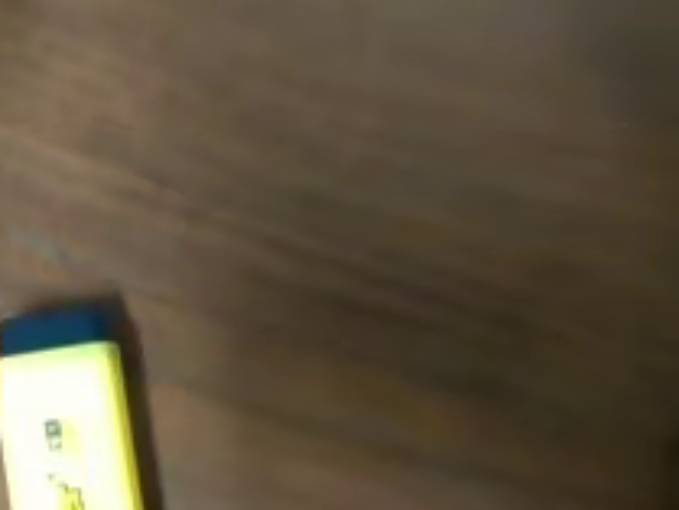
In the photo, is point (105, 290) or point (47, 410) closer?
point (47, 410)

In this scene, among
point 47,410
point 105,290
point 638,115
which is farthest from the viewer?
point 638,115

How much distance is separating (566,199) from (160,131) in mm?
94

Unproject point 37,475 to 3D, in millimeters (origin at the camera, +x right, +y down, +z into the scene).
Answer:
(-60, 44, 202)

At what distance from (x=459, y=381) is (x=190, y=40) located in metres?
0.099

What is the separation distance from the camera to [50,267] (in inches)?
8.91

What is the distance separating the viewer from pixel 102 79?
0.239 meters

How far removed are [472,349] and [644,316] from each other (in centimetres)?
4.0

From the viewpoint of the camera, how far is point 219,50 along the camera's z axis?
24.6 cm

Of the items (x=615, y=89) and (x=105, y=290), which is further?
(x=615, y=89)

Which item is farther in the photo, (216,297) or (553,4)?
(553,4)

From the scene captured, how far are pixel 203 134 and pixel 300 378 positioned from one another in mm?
60

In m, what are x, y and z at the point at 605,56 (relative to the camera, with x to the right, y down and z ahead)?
(0.062, -0.047, 0.264)

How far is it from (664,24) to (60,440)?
0.173 m

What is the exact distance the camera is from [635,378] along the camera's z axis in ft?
0.805

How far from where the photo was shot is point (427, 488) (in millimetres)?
230

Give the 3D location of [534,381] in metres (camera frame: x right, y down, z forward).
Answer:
(0.042, 0.028, 0.241)

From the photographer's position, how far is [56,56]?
23.9cm

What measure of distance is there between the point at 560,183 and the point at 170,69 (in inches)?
3.68

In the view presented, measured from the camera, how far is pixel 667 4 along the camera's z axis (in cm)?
27.0

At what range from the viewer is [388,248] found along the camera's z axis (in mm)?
242

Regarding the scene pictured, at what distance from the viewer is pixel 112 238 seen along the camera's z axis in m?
0.231

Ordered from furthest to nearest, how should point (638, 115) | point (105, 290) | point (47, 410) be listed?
point (638, 115)
point (105, 290)
point (47, 410)
